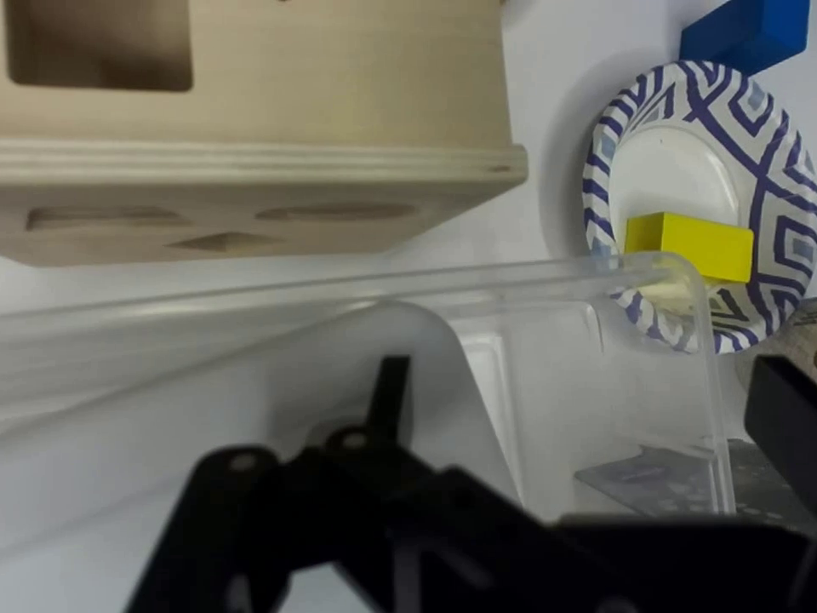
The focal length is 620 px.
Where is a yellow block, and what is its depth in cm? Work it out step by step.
Pixel: (714, 243)
Edge pixels: (626, 234), (751, 260)
Span in pixels = sqrt((751 - 626)**2 + (260 - 234)**2) = 128 px
True span ~ 6.7 cm
Distance from the camera = focal length * true span / span in pixels = 620 * 6.7 / 128 = 32.5 cm
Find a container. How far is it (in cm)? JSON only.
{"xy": [597, 397], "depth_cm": 28.7}
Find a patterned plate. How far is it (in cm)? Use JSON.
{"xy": [699, 99], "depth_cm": 33.2}
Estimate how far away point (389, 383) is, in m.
0.139
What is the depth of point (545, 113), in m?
0.325
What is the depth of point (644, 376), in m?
0.247
